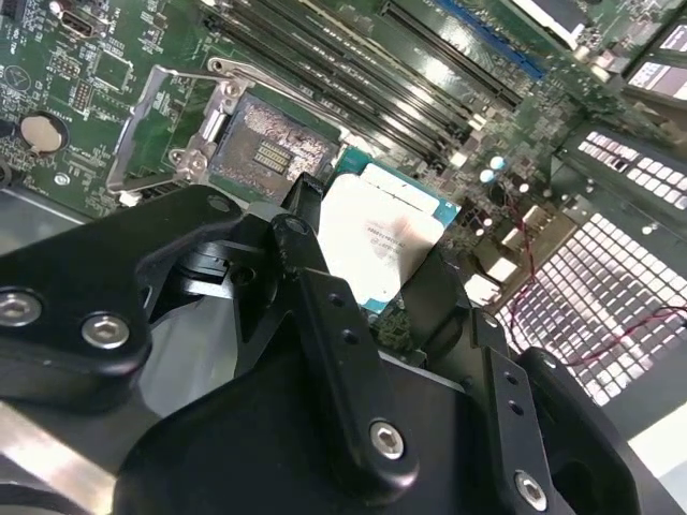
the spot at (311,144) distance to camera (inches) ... 9
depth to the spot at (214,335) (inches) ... 10
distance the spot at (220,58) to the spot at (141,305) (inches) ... 7
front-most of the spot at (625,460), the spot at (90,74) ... spot at (625,460)
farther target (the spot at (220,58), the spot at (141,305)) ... spot at (220,58)
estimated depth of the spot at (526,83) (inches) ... 9
